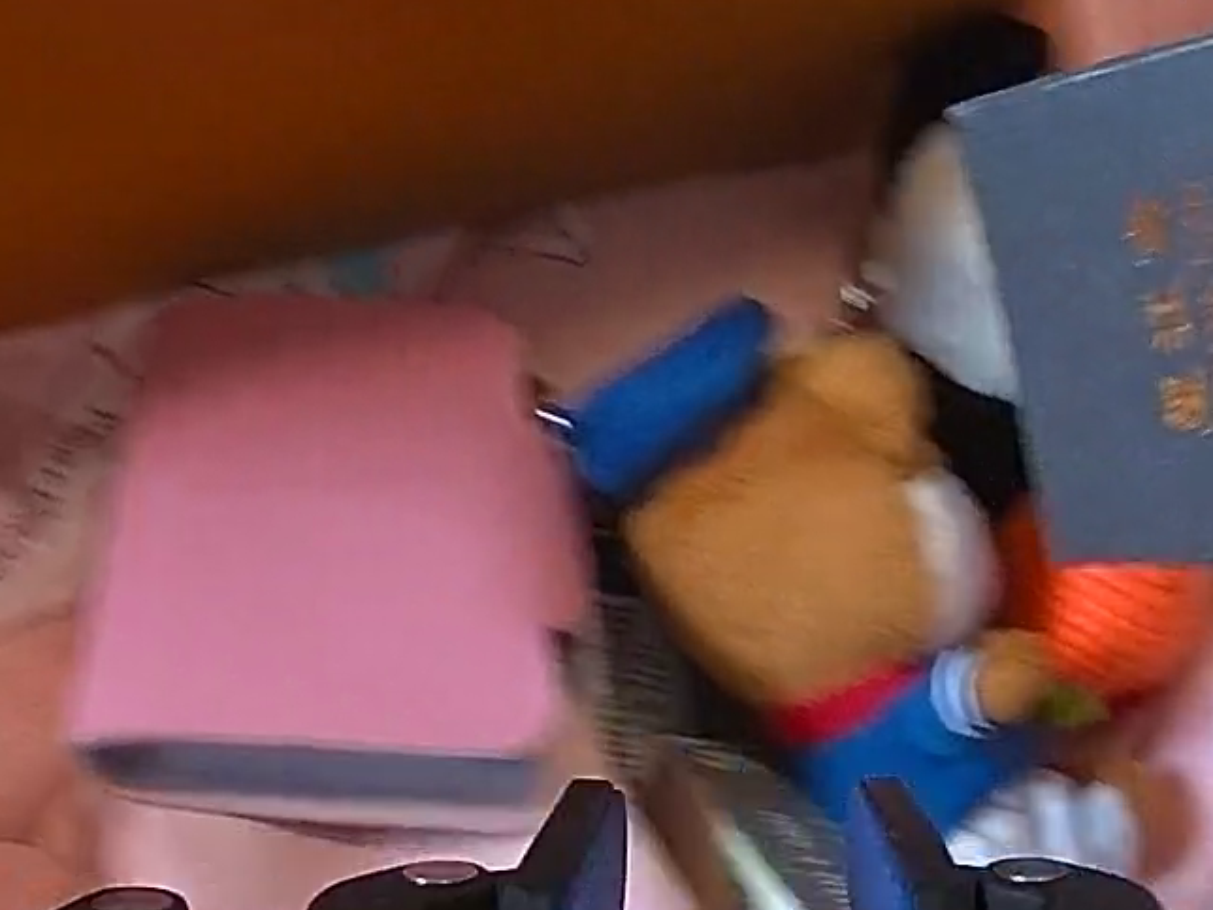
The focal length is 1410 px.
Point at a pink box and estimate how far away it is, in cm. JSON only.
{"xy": [332, 558], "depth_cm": 21.0}
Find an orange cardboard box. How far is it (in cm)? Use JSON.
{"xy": [285, 125], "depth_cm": 21.4}
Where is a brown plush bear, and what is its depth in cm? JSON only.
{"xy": [831, 519], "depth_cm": 22.6}
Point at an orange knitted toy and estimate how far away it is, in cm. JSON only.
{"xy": [1132, 605], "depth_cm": 25.1}
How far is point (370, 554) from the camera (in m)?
0.21
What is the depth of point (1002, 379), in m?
0.28
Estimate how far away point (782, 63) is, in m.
0.27
